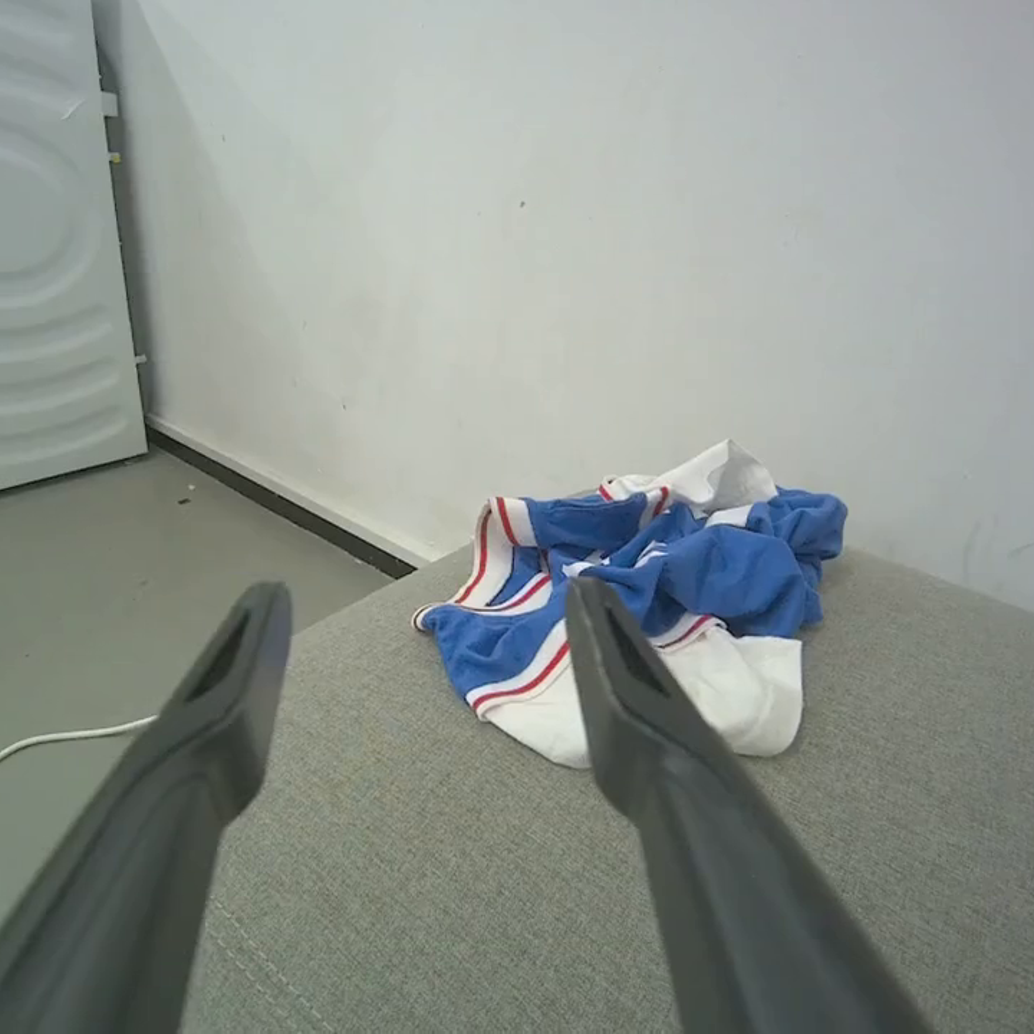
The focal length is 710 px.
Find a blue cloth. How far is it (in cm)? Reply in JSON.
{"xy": [736, 569], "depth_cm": 39.2}
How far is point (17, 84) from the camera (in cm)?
112.7
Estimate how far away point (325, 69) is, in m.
0.950
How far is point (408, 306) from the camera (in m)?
0.981
